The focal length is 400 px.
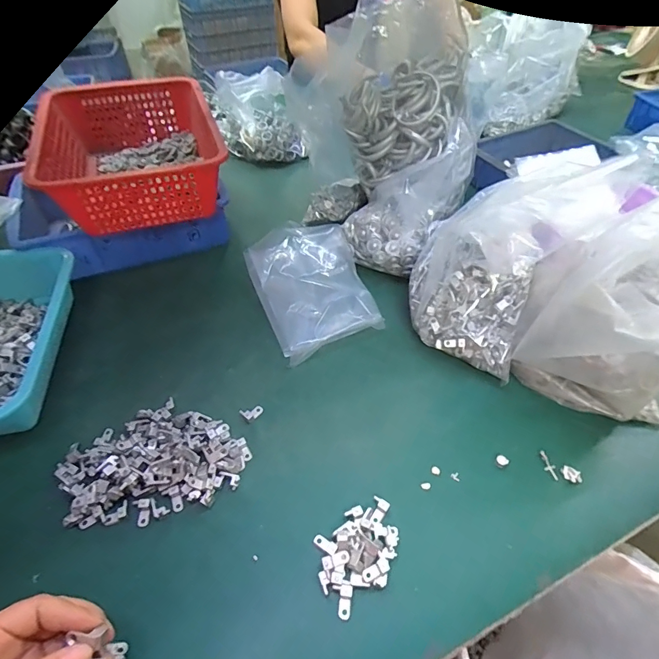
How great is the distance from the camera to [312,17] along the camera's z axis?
0.876m

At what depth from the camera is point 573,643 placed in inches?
24.34

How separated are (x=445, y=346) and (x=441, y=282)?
8.3 centimetres

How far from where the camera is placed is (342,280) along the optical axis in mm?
554

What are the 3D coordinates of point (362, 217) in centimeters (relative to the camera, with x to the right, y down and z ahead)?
(5.0, -17.0, 60.6)

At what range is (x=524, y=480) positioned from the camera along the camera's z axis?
0.414m

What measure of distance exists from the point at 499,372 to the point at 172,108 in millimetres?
657

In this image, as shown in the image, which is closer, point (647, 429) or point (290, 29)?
point (647, 429)

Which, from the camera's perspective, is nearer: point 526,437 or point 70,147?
point 526,437

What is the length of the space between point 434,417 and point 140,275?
1.753 feet

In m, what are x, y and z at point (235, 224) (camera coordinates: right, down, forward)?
(-0.156, -0.173, 0.661)

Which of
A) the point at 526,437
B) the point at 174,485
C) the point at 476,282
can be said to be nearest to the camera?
the point at 174,485

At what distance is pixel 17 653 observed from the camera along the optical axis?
26.4 centimetres

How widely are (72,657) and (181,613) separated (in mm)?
100

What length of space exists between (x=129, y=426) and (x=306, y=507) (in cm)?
22.1

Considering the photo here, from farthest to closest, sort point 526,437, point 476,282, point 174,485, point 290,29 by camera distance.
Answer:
point 290,29 > point 476,282 > point 526,437 > point 174,485

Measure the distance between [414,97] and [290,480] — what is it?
527 millimetres

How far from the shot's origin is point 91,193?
0.486 meters

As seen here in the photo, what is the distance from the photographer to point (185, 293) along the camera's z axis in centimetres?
64.3

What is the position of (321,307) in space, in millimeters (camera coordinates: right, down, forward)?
(-11, -29, 544)

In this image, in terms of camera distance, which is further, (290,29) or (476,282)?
(290,29)

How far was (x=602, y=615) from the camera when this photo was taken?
22.47 inches

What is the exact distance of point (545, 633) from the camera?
0.688 metres
